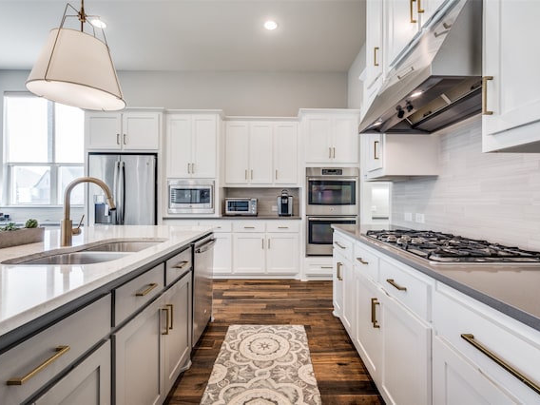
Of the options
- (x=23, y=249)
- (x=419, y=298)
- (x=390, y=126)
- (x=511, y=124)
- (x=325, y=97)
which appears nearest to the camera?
(x=511, y=124)

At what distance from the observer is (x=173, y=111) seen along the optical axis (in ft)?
13.6

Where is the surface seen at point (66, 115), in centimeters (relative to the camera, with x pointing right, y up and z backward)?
(-357, 152, -500)

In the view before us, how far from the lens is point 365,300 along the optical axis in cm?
180

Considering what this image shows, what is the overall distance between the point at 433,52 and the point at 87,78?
5.51 feet

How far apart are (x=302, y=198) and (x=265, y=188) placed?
835 mm

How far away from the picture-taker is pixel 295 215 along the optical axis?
4.66 meters

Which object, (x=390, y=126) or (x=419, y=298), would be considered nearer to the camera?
(x=419, y=298)

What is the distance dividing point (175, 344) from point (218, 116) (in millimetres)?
3270

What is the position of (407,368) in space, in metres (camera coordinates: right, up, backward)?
(0.60, -0.72, -1.20)

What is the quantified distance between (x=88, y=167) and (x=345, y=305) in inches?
153

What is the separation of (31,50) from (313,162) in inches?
177

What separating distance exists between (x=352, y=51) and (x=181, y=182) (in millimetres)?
3129

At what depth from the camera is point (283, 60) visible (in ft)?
14.3

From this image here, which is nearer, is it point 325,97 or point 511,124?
point 511,124

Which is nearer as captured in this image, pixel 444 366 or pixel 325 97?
pixel 444 366

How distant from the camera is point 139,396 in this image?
120 cm

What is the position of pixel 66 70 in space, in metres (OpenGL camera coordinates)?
(-1.03, 0.67, -1.45)

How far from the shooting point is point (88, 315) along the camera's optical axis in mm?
875

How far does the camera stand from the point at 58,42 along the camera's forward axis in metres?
1.46

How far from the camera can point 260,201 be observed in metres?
4.71

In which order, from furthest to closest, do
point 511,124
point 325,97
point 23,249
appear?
1. point 325,97
2. point 23,249
3. point 511,124

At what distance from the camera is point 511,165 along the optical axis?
137 cm
